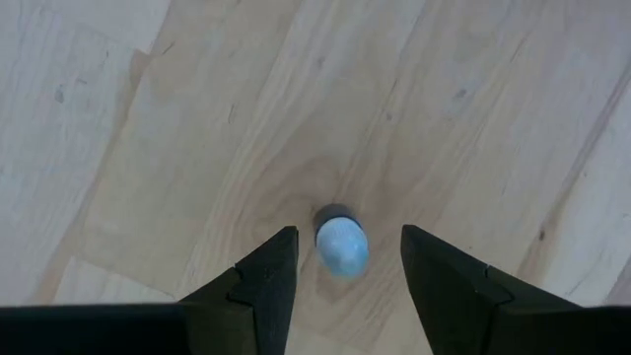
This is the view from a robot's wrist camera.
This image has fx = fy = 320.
To aim at the white cap located at (341, 246), where should the TCP go, across and up or down?
0.2 cm left, then 0.4 cm down
